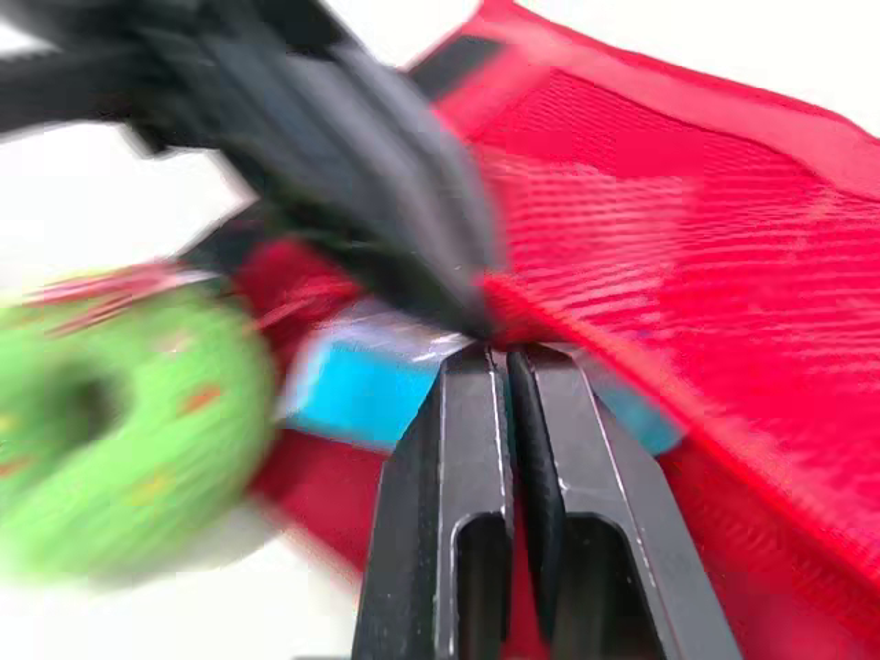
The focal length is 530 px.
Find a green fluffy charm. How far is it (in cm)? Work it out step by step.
Location: (139, 377)
Edges: (137, 268), (137, 565)
Span in the image = 565 - 268 = 297 px
True span ≈ 6.8 cm
Distance from the camera = focal length · true span / span in the image = 530 · 6.8 / 297 = 12.1 cm
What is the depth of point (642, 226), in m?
0.14
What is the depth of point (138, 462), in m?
0.11
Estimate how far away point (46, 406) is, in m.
0.12
